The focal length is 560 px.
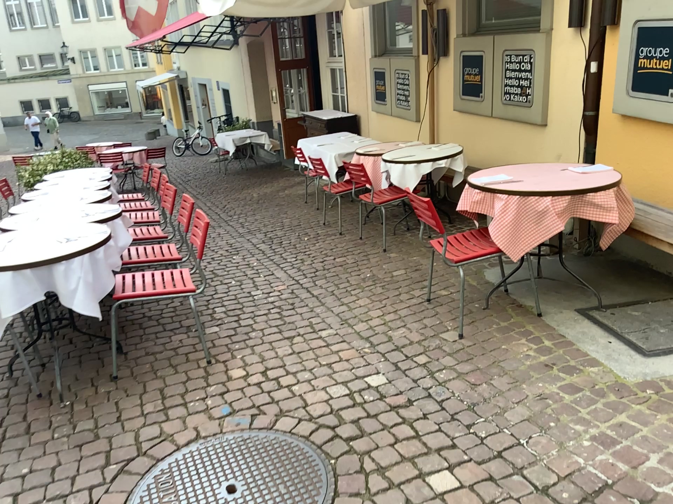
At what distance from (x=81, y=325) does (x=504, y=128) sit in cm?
371

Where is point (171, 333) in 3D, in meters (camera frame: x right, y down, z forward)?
(-0.98, 0.50, 3.44)

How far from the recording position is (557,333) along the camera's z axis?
287cm

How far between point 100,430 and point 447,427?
1.49 meters

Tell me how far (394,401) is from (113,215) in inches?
86.1

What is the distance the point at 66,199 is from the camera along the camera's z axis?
13.4ft

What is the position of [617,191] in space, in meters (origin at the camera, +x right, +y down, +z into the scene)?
(1.46, -0.31, 2.84)

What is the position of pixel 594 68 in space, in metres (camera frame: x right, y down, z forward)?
(1.81, -1.27, 3.85)

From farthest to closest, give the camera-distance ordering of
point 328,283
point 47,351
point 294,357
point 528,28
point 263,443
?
point 528,28, point 328,283, point 47,351, point 294,357, point 263,443

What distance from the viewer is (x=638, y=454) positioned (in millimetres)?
1965

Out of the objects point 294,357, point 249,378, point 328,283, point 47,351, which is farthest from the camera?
point 328,283

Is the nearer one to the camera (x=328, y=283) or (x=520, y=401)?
(x=520, y=401)

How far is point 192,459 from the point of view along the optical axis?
7.16ft

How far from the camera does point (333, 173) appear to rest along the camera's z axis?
4938 mm

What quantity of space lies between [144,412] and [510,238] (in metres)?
2.00

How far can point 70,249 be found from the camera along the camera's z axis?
2635 millimetres

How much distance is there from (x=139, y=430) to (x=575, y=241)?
3202 mm

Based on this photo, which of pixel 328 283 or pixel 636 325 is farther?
pixel 328 283

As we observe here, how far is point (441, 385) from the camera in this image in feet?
8.40

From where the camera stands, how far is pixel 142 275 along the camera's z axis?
318 centimetres

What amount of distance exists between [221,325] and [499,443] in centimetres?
192

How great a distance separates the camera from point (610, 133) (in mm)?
3805

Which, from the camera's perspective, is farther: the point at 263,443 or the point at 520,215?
the point at 520,215
